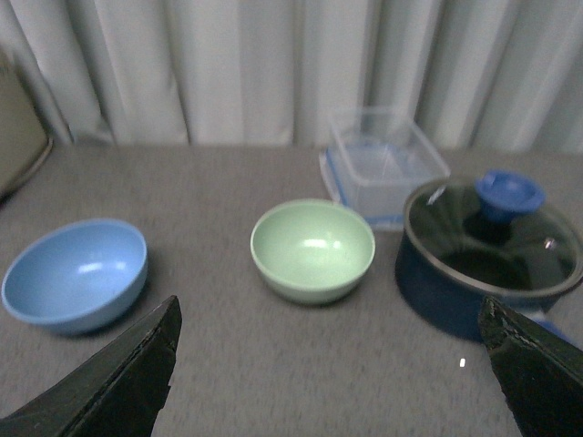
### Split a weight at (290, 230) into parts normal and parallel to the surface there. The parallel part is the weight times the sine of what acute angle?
59 deg

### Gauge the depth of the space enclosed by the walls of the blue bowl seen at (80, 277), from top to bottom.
4.8 centimeters

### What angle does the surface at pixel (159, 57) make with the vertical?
2 deg

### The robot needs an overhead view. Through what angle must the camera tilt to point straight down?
50 deg

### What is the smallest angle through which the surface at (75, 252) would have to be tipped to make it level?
57 deg

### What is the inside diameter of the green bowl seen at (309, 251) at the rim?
12.2 centimeters

